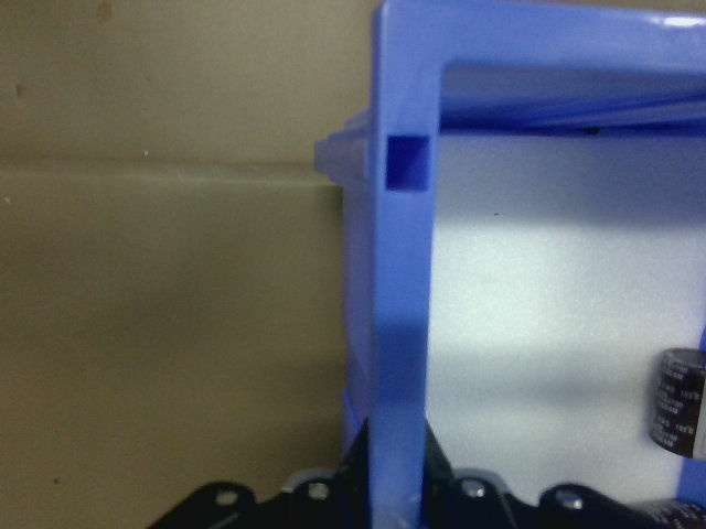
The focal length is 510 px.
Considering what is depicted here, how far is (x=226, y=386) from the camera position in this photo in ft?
0.977

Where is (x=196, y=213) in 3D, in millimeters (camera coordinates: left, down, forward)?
(87, -27, 275)

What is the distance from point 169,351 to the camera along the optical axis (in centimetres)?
29.0

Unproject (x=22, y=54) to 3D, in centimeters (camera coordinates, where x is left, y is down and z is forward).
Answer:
(16.9, -10.6, 25.6)

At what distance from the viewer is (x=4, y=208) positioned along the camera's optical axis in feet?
0.880

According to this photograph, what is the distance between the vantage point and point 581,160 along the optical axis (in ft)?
0.739

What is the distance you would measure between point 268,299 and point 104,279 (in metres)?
0.090

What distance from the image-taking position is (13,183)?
10.47 inches

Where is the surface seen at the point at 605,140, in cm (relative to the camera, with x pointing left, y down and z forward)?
(-10.9, -5.4, 22.4)

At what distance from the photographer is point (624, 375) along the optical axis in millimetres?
255

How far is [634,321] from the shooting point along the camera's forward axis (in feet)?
0.812

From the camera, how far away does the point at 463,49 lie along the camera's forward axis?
99 mm

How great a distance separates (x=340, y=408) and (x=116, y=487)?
0.473 feet

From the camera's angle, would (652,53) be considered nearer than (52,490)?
Yes

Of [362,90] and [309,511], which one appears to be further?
[362,90]

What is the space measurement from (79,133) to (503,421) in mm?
263

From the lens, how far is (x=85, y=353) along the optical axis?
0.287 meters

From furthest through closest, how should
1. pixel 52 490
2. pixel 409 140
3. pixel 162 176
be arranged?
pixel 52 490 → pixel 162 176 → pixel 409 140

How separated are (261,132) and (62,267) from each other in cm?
13.1

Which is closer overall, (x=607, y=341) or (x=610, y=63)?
(x=610, y=63)

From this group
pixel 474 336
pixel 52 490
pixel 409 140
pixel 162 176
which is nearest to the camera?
pixel 409 140

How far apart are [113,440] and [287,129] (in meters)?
0.208

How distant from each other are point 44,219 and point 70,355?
0.252 ft
